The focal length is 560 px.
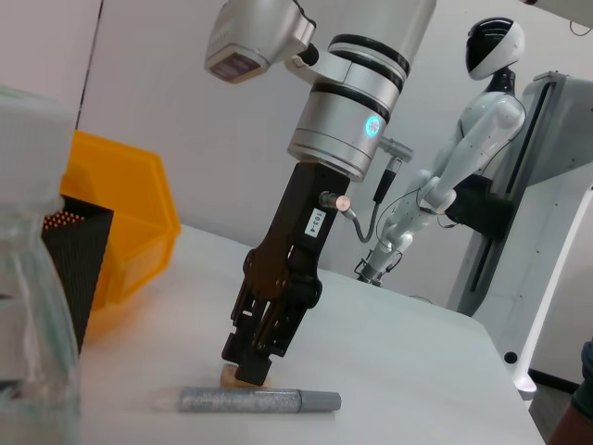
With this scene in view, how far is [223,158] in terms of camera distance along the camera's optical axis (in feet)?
2.575

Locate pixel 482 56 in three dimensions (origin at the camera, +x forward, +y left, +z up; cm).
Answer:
(192.3, -64.7, 57.0)

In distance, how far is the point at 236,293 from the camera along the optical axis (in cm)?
56.7

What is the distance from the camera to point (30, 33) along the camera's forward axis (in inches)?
25.12

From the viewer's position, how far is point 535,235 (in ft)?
6.087

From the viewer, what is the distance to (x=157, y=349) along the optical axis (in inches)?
16.07

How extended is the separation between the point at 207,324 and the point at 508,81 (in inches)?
68.60

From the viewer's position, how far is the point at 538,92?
186.2cm

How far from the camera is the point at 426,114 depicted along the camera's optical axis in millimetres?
2376

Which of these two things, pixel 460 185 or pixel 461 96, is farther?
pixel 461 96

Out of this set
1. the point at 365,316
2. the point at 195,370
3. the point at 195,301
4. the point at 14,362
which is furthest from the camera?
the point at 365,316

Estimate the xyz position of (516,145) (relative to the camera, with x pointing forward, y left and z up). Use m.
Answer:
(1.892, -0.751, 0.265)

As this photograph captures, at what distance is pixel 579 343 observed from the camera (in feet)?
8.769

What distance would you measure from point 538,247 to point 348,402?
64.60 inches

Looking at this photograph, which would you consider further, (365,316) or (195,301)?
(365,316)

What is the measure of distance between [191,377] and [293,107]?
467 mm

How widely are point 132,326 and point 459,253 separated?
213.5cm
